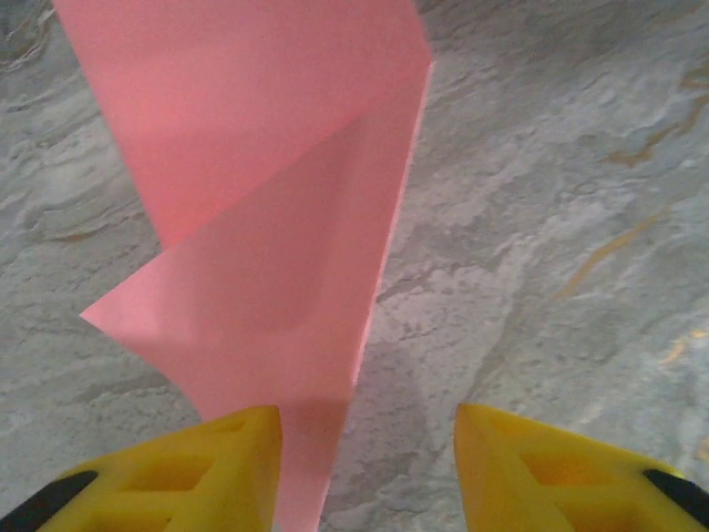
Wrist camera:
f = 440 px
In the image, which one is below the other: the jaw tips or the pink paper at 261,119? the jaw tips
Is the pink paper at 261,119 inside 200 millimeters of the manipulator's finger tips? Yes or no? yes
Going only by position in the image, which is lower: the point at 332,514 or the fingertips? the point at 332,514
